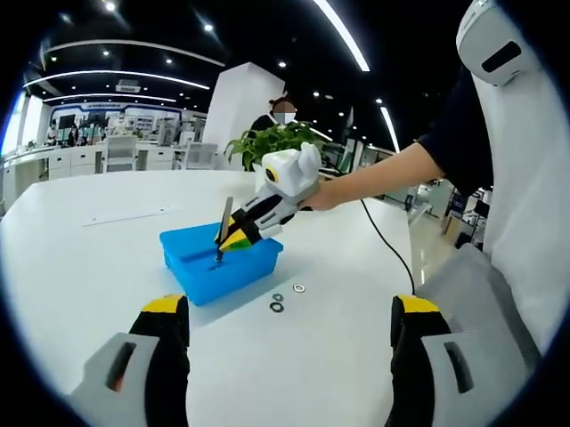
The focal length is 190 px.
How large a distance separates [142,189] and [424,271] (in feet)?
11.192

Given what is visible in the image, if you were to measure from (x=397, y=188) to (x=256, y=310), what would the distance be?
29.3 centimetres

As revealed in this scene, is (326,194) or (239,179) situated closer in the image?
(326,194)

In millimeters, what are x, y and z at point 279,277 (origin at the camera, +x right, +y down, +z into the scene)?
(-16, 107, 305)

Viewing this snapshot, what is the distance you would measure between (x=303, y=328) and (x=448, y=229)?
20.268ft

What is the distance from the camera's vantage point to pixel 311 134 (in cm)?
72.3

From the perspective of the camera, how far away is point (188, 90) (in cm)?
415.1

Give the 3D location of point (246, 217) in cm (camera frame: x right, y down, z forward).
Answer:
(-6.8, 0.6, 29.5)

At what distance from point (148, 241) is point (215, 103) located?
394.6 centimetres

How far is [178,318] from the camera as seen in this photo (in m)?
0.072

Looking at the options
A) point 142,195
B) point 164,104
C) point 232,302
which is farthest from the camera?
point 164,104

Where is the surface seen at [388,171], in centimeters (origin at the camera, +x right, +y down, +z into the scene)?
(16.6, -7.1, 27.5)

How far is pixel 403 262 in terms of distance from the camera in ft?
1.491

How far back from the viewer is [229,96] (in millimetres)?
2937

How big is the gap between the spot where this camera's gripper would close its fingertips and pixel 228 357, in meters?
0.115

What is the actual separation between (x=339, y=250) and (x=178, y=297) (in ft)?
1.368

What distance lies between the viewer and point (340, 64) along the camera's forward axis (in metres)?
2.512

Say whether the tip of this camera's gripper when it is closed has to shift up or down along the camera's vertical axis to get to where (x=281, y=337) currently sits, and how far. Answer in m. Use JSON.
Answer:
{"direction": "down", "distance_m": 0.089}

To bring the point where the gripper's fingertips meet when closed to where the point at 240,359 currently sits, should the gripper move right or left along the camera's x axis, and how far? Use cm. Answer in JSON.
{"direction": "left", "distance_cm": 5.4}

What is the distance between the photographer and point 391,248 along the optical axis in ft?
1.770

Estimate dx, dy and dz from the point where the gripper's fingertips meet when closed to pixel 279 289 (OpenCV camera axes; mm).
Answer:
(-18, 59, 159)

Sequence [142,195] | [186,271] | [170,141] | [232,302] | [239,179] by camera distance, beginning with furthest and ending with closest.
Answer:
[170,141]
[239,179]
[142,195]
[232,302]
[186,271]

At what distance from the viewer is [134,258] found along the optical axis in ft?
0.745

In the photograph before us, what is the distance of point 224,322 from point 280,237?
28.3 cm

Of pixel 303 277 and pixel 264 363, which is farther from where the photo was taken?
pixel 303 277

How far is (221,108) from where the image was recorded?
10.084 ft

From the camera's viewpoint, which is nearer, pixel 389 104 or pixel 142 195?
pixel 142 195
